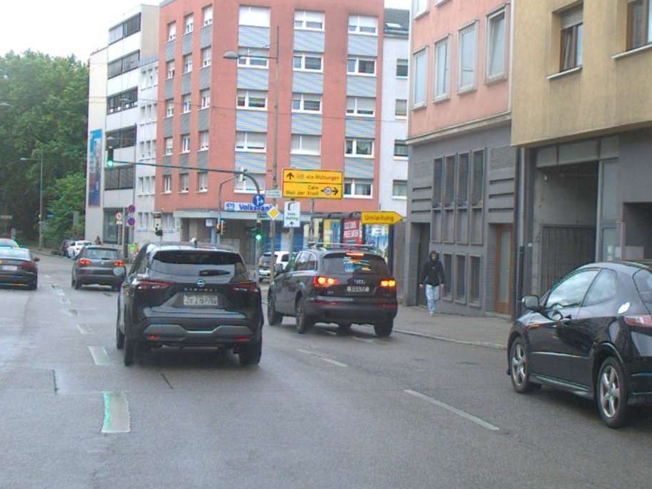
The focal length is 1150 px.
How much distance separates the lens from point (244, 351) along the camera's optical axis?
49.8ft

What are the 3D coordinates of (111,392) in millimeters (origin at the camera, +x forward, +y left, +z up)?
(12457, 2314, -1523)

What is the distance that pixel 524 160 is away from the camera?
91.0ft

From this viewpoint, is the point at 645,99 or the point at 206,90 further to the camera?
the point at 206,90

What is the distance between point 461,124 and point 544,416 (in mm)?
22182

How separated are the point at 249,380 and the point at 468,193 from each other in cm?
1905

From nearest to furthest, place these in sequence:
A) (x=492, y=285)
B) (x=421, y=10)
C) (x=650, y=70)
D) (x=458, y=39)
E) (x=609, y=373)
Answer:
(x=609, y=373)
(x=650, y=70)
(x=492, y=285)
(x=458, y=39)
(x=421, y=10)

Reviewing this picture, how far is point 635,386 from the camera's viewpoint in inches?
390

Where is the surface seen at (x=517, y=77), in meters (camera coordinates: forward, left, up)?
(27.33, -4.57, 3.78)

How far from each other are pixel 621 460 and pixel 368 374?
20.9ft

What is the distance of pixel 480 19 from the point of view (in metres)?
31.1

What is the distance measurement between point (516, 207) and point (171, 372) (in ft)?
51.5

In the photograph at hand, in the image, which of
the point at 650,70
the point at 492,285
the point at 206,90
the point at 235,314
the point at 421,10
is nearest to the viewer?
the point at 235,314

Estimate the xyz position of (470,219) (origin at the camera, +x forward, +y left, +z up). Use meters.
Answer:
(31.69, -4.01, 0.65)

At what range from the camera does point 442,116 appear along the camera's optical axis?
34324mm

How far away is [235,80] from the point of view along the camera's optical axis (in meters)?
79.2

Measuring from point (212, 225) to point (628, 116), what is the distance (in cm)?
5914

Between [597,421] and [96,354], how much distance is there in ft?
28.3

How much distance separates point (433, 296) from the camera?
32529 millimetres

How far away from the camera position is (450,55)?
110 ft

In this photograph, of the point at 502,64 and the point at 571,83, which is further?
the point at 502,64

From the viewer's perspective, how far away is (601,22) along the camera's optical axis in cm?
2280

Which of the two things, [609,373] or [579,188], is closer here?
[609,373]
